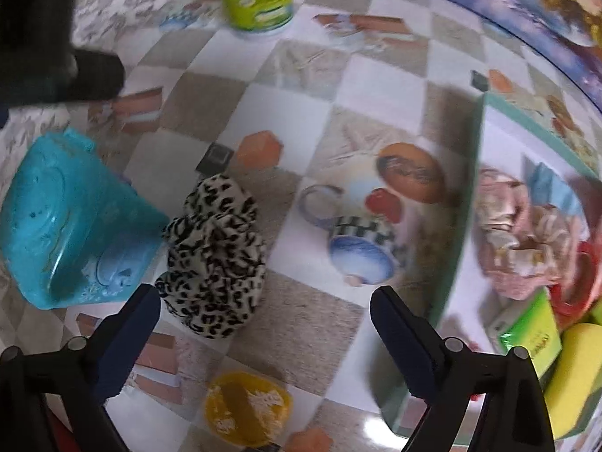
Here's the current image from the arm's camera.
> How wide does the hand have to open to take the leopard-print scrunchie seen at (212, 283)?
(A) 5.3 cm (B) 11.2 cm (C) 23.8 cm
A
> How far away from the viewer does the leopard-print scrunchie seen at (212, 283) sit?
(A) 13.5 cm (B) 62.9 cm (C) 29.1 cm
A
